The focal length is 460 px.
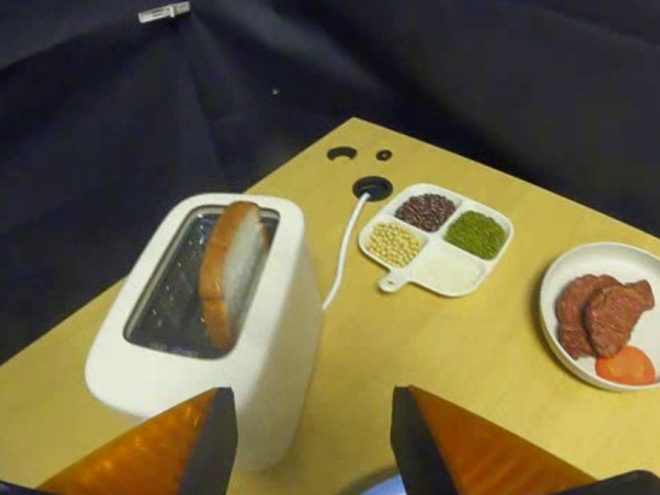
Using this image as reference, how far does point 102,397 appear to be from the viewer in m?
0.250

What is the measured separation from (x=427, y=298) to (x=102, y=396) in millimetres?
346

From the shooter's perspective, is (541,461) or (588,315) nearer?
(541,461)

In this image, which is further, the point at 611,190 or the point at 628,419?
the point at 611,190

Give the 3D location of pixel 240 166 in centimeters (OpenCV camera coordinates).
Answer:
(-20.2, -20.8, 102.3)

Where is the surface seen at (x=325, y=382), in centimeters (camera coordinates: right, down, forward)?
(-0.3, 14.8, 42.7)

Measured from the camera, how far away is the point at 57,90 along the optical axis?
26.84 inches

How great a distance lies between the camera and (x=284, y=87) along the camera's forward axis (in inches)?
35.30

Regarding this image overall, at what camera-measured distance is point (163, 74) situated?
2.740ft

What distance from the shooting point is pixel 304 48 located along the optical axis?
79.1 centimetres

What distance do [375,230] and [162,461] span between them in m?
0.476

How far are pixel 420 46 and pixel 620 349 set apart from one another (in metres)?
0.544

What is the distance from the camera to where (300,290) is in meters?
0.363

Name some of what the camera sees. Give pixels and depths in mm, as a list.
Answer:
- bread slice (234, 271): 294 mm

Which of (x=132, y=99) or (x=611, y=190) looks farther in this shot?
(x=132, y=99)

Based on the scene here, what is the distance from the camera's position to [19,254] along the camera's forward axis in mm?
758

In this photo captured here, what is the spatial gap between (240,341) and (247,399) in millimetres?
44

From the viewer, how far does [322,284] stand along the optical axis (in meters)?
0.517
